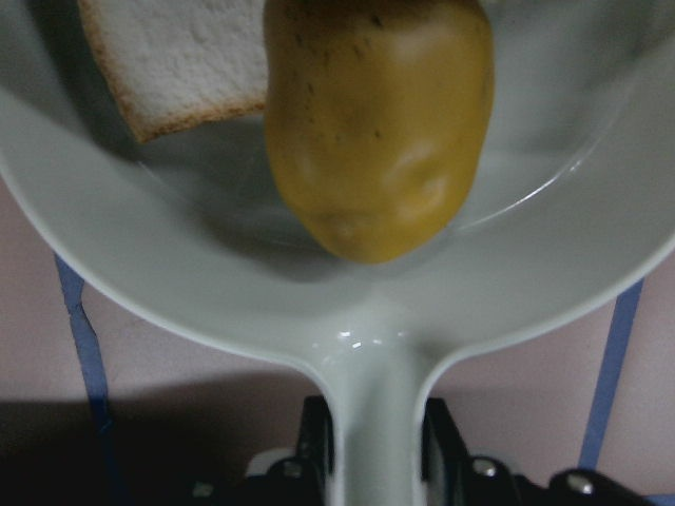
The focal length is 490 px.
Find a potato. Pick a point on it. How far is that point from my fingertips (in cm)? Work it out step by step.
Where the fingertips would meet: at (375, 429), depth ~ 16.0 cm
Potato: at (380, 125), depth ~ 11.7 cm
Forward = object depth - fingertip depth = 11.7 - 16.0 = -4.3 cm
Right of the fingertips ~ -0.2 cm
Down from the fingertips ~ -8.8 cm
Straight-line distance = sqrt(forward**2 + right**2 + down**2) = sqrt((-4.3)**2 + (-0.2)**2 + (-8.8)**2) = 9.8 cm
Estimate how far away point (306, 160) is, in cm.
12.4
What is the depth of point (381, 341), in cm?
15.5
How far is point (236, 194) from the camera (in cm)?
18.0
